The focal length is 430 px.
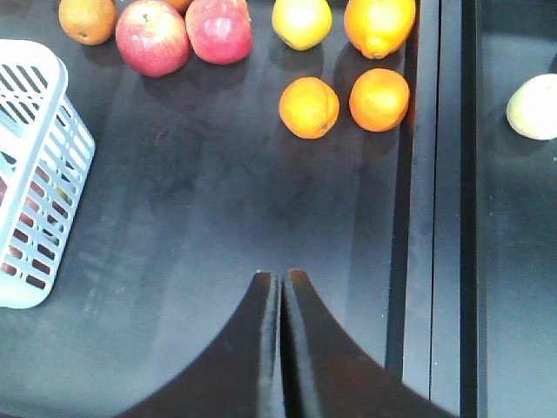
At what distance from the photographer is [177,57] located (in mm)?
576

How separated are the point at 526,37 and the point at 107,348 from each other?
2.246ft

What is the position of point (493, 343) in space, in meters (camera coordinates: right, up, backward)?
(0.223, -0.155, -0.456)

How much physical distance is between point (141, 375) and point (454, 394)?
306mm

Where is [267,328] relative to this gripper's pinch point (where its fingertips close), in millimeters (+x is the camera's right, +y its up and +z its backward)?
(-2, 3, 34)

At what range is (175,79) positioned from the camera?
614mm

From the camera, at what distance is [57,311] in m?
0.48

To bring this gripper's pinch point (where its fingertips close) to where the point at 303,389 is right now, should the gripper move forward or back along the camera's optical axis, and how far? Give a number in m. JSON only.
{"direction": "back", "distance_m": 0.052}

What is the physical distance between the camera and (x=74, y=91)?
60.9 cm

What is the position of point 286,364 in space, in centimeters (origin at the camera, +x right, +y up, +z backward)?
(0.2, -3.9, -9.9)

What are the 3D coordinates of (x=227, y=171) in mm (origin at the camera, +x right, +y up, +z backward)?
(-66, 31, -550)

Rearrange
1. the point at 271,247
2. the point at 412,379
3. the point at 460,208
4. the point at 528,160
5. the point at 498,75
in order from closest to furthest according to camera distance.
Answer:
the point at 412,379
the point at 460,208
the point at 271,247
the point at 528,160
the point at 498,75

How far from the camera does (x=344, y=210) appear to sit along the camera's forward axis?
522 mm

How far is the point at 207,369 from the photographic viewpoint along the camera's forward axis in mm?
71

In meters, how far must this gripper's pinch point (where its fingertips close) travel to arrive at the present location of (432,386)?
0.33

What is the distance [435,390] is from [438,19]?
1.434ft

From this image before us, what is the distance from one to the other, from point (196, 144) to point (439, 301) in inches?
13.70

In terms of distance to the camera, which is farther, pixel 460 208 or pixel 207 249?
pixel 207 249

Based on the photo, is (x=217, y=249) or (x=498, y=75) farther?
(x=498, y=75)

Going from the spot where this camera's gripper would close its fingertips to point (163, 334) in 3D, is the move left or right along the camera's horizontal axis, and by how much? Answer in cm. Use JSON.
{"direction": "left", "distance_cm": 12.6}

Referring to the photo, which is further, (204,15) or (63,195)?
(204,15)

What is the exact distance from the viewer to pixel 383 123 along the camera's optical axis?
52.3 cm

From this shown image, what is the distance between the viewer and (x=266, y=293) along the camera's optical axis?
101 millimetres

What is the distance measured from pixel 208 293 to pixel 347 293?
15.6cm

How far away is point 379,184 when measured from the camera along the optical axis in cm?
53.4

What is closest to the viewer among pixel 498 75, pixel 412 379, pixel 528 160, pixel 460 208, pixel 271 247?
pixel 412 379

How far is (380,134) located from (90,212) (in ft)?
1.24
